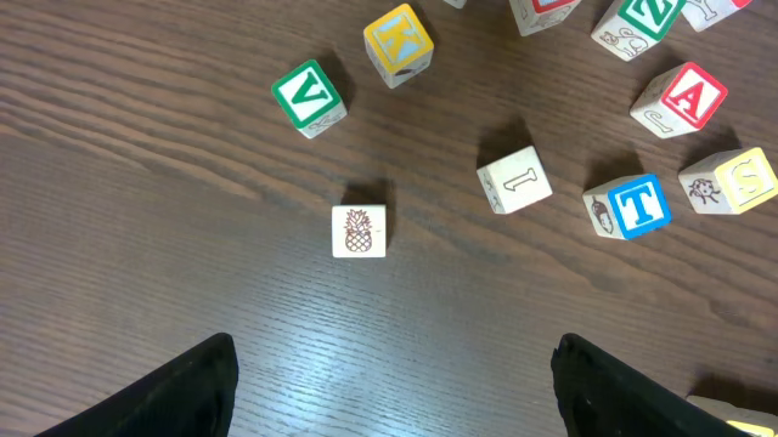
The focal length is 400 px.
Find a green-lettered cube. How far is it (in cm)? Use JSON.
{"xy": [309, 98], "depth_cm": 22.0}
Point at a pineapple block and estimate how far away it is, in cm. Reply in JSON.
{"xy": [358, 219], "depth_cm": 22.3}
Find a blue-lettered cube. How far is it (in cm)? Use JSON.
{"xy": [627, 206], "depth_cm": 22.3}
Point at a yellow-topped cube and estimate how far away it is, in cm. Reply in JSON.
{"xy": [398, 43], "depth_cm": 22.0}
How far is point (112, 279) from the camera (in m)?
0.26
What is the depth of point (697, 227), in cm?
25.3
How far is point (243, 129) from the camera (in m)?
0.25
